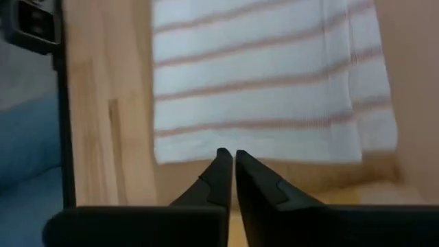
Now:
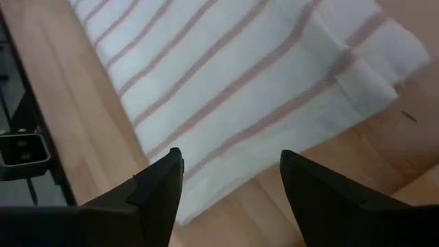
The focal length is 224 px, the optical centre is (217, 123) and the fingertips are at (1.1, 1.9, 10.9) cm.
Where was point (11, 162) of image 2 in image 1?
[21, 28]
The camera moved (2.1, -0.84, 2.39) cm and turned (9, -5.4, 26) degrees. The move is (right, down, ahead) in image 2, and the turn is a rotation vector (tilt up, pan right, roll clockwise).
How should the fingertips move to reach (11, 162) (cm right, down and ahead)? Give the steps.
In image 1: (21, 28)
Lens distortion: small
Corrected for the turn = (21, 28) rotated by (-9, 5.4, -26) degrees = (47, 152)
Disparity in x = 47 - 11 = 36 px
Pixels from centre = 47 - 217 = -170 px
Depth = (focal length * move right - pixels from centre * move ahead) / disparity = (224 * 2.1 - (-170) * 2.39) / 36 = (470.4 - (-406.3)) / 36 = 876.7 / 36 = 24.4 cm
Right of the camera: about -22.8 cm
Down from the camera: about 4.4 cm
Offset = (right, down, depth) - fingertips = (-22.8, 4.4, 24.4) - (1.1, 1.9, 10.9) = (-23.9, 2.5, 13.5) cm
Between the fingers? no
